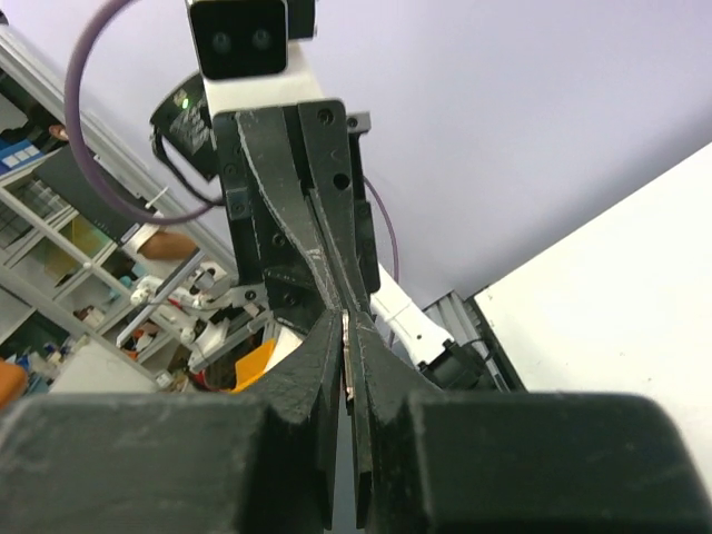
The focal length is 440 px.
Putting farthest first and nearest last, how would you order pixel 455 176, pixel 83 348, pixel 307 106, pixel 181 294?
1. pixel 83 348
2. pixel 181 294
3. pixel 455 176
4. pixel 307 106

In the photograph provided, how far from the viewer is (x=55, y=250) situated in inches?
103.47

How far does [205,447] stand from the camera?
3.1 centimetres

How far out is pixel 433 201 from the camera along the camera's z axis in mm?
831

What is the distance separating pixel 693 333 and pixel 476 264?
0.403m

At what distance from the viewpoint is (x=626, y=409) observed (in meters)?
0.033

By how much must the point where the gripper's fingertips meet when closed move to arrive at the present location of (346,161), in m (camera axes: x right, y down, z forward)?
(0.000, -0.066, 0.051)

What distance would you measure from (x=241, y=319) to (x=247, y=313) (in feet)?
0.097

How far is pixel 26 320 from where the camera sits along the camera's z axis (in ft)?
8.790

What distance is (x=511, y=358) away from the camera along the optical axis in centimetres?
72.2

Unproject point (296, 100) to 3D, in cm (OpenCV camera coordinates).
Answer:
(-2.8, -8.2, 21.7)

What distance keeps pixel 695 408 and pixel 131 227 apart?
96.2 cm

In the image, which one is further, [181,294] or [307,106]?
[181,294]

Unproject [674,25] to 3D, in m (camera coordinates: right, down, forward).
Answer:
(0.529, -0.396, 0.714)

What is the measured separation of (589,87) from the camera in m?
0.750

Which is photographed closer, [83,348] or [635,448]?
[635,448]

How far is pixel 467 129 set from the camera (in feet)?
2.522

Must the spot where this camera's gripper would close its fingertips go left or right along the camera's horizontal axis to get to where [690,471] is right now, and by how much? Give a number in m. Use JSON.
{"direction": "right", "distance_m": 0.026}

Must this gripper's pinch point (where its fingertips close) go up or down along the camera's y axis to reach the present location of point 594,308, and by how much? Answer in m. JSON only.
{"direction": "down", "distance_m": 0.049}

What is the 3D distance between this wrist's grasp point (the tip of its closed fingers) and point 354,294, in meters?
0.018

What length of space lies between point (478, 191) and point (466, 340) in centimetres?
28.1

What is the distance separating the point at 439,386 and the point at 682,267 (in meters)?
0.400

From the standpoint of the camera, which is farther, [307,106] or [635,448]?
[307,106]

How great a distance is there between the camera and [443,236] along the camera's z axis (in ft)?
2.853

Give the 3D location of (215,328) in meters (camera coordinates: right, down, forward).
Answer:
(-0.485, 0.221, 1.533)

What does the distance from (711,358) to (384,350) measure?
609 millimetres

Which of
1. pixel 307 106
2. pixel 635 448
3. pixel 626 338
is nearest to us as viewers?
pixel 635 448
